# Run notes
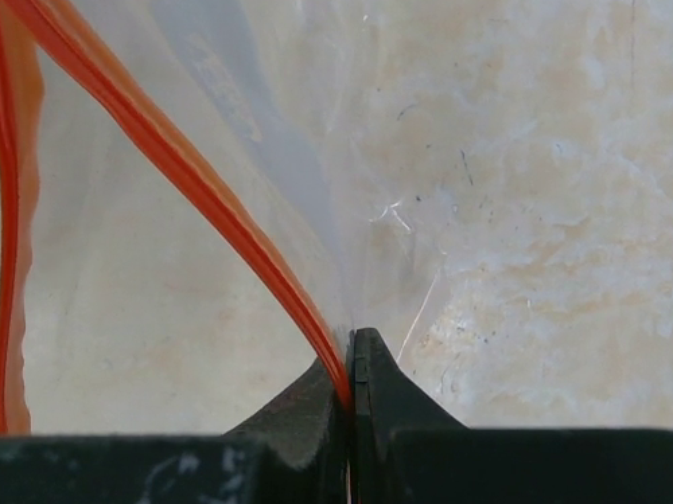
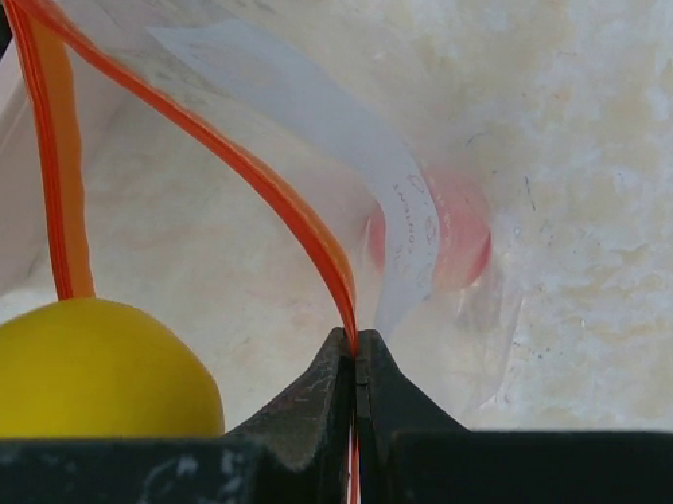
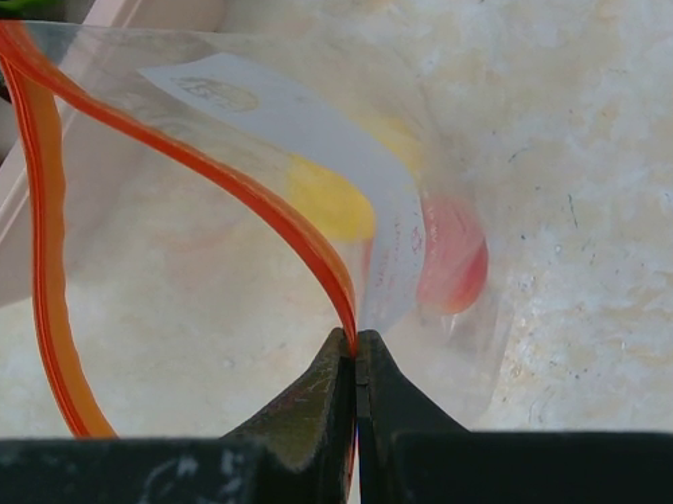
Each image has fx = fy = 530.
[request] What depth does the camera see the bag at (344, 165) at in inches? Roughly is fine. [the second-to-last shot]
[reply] approximately 15 inches
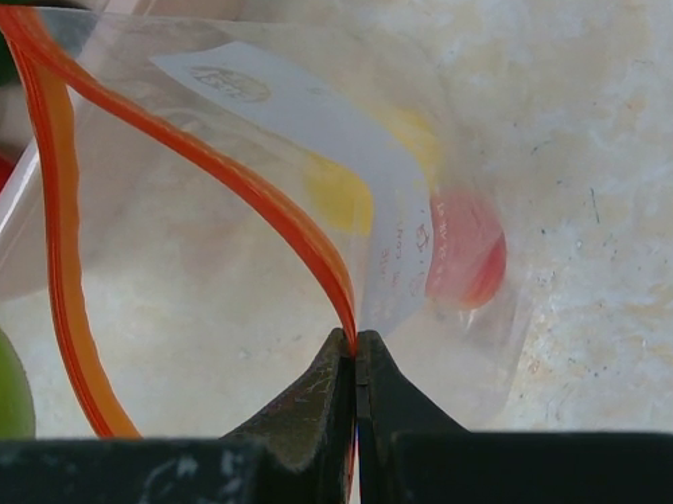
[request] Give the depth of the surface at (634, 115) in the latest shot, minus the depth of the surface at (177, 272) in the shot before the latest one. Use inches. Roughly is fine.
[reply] -2 inches
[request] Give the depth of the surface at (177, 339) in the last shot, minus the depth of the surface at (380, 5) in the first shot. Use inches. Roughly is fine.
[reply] 2 inches
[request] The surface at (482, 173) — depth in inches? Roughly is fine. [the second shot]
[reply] approximately 15 inches
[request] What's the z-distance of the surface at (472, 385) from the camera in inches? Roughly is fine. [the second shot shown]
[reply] approximately 15 inches
